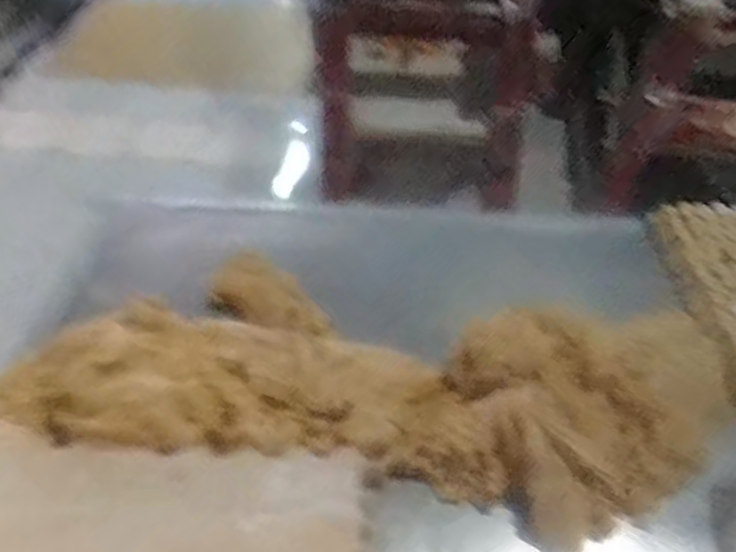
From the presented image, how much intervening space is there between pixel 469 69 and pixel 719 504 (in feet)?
5.291

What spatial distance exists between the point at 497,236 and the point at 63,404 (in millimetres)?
799

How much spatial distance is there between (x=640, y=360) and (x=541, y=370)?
0.415 feet

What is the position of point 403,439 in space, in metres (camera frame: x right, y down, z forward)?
(0.043, 0.197, 0.813)

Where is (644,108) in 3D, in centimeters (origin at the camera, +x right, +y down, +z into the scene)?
(91.7, -55.5, 223.9)

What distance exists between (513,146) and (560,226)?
1106 mm

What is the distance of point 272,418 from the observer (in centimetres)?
81.9

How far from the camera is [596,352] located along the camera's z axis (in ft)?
2.775

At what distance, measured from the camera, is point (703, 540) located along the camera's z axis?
76.8 centimetres

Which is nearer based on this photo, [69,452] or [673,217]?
[69,452]

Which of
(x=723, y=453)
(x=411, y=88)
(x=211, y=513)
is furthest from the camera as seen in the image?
(x=411, y=88)

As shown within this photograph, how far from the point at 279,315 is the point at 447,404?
0.273 m

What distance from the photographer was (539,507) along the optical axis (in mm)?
769

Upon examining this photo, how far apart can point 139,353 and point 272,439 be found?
0.698ft

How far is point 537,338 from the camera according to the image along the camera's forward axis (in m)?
0.866

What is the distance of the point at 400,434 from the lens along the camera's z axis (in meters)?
0.817

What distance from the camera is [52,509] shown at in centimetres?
71.1

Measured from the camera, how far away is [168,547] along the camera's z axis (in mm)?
687

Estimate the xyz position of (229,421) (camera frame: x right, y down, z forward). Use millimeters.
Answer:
(-165, 173, 802)

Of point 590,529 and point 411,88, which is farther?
point 411,88

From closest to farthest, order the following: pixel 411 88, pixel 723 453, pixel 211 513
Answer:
pixel 211 513 < pixel 723 453 < pixel 411 88

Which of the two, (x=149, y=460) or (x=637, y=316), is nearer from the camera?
(x=149, y=460)

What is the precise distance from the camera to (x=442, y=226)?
135.1cm
